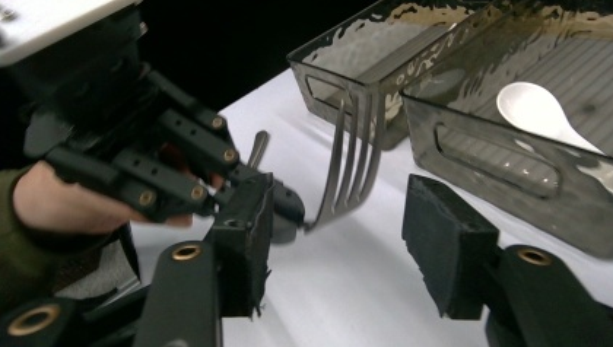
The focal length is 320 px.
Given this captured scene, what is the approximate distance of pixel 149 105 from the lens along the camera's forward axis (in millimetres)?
170

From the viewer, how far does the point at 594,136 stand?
241mm

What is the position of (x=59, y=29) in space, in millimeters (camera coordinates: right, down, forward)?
(-95, -56, 122)

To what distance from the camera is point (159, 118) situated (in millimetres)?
171

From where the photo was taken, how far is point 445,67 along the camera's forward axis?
0.261 m

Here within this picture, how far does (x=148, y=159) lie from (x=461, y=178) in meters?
0.215

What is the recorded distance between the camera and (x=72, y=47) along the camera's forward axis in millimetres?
130

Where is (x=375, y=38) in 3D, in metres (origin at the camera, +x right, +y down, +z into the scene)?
(0.095, -0.185, 0.432)

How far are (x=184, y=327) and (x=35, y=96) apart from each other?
5.43 inches

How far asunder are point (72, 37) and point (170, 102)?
0.182 feet

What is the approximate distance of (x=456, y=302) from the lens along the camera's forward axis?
0.073 meters

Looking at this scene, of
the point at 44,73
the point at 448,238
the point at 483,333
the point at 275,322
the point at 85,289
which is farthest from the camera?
the point at 85,289

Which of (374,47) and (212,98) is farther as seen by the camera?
(212,98)

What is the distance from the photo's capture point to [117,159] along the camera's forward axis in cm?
15.5

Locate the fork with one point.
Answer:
[353,164]

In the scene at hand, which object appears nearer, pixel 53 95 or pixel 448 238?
pixel 448 238

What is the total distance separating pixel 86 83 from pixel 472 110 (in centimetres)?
30.7

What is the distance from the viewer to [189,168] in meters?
0.188
